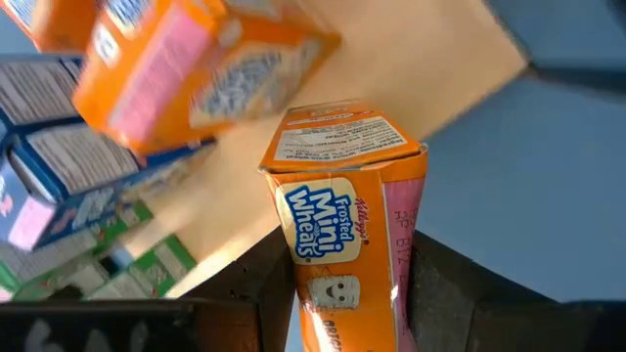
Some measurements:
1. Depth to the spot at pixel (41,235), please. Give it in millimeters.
179 mm
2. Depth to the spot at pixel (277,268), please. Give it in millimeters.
71 mm
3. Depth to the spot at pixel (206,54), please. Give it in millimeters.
105 mm
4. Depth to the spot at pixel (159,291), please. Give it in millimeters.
275 mm
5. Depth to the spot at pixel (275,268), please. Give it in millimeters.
70 mm
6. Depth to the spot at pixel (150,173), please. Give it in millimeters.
208 mm
